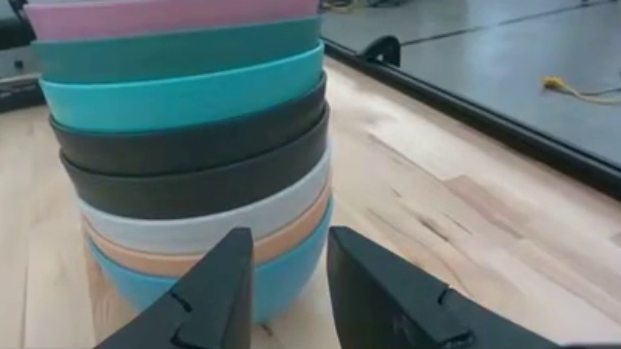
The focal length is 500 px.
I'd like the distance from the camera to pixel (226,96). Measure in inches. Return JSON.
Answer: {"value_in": 8.2}
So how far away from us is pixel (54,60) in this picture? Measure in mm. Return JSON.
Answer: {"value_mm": 199}
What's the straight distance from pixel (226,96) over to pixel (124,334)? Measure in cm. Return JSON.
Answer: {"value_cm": 15.7}
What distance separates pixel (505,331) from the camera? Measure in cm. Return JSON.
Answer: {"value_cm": 6.6}
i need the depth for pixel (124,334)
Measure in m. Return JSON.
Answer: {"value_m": 0.060}
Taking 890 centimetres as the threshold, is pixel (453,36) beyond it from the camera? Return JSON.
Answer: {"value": false}
